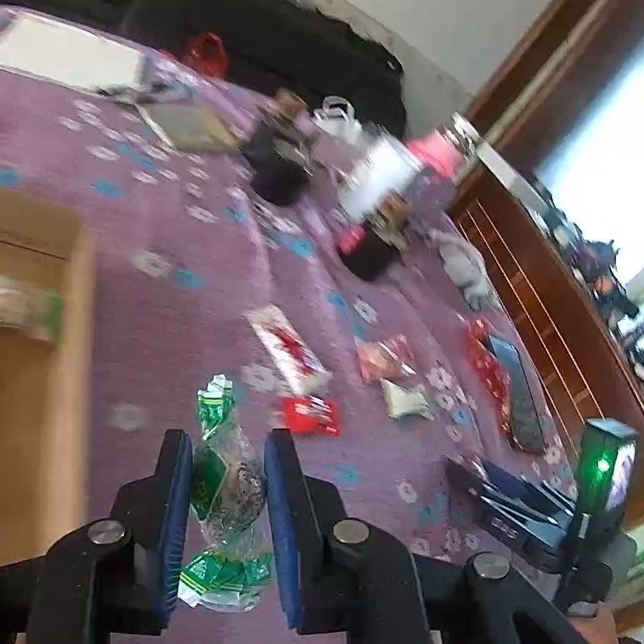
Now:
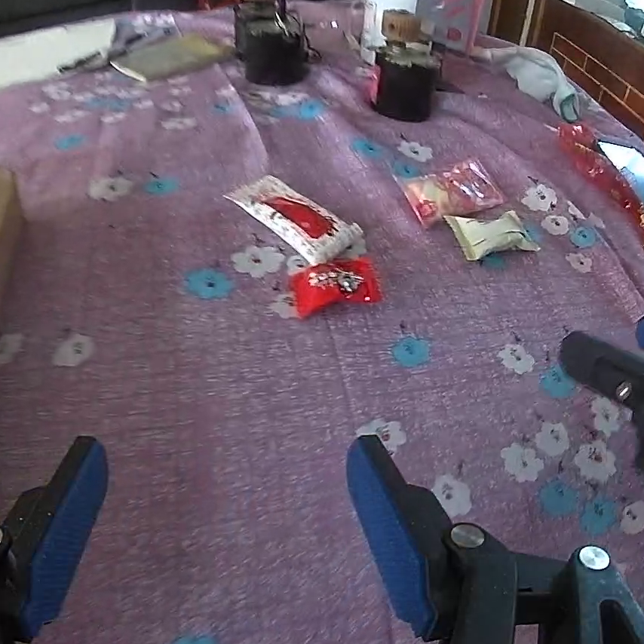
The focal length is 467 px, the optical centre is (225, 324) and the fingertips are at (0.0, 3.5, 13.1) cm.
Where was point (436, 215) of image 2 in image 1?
[375, 375]
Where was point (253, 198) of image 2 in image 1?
[263, 324]
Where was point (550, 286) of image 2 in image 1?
[433, 448]
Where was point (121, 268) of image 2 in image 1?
[161, 351]
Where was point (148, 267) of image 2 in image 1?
[182, 358]
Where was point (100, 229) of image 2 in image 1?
[143, 305]
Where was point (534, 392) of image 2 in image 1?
[414, 517]
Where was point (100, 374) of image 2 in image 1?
[149, 444]
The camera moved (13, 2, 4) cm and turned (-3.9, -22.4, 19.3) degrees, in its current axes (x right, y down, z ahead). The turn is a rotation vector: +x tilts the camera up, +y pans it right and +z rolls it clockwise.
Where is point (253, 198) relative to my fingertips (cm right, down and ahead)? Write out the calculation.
In image 1: (263, 324)
Lens distortion: small
Without the rotation = (263, 324) rotated by (3.9, 22.4, -19.3) degrees = (452, 243)
Shift in x = 452 - 253 = 199 px
Pixels from centre = 452 - 225 = 227 px
Depth = (focal length * move right - pixels from centre * move ahead) / shift = (467 * 13 - 227 * 4) / 199 = (6071 - 908) / 199 = 5163 / 199 = 25.9 cm
Right of the camera = (x - centre x) * depth / focal length = (253 - 225) * 25.9 / 467 = 1.6 cm
Down from the camera = (y - centre y) * depth / focal length = (198 - 324) * 25.9 / 467 = -7.0 cm
Offset = (right, down, depth) - fingertips = (1.6, -7.0, 25.9) - (0.0, 3.5, 13.1) = (1.6, -10.5, 12.8) cm
Between the fingers? no
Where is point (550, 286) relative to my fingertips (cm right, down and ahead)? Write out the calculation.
In image 1: (433, 448)
Lens distortion: too large to triangulate
Estimated depth ≈ 22.7 cm
Right of the camera ≈ 19.3 cm
Down from the camera ≈ -2.2 cm
Offset = (right, down, depth) - fingertips = (19.3, -2.2, 22.7) - (0.0, 3.5, 13.1) = (19.3, -5.7, 9.6) cm
Between the fingers? no
